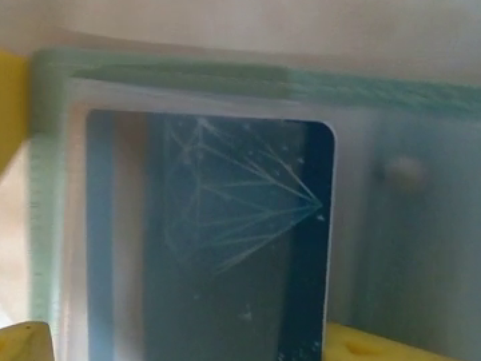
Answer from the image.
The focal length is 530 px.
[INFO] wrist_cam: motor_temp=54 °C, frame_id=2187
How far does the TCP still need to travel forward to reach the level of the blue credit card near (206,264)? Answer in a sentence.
The blue credit card near (206,264) lies ahead of the gripper tips, along the gripper axis, by 1.4 cm.
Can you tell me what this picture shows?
A close-up, slightly blurry view of a blue card with a pattern of fine lines in a clear, green-edged plastic holder, with yellow gripper parts at the edges.
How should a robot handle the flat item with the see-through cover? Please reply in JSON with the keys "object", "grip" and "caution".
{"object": "clear plastic holder with a card inside", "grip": "pinch gently by the edges", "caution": "avoid bending it or letting the card slide out"}
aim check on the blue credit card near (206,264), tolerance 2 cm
yes
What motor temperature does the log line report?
54 °C
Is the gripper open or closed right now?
It looks open, with yellow parts set apart at the edges of the view.
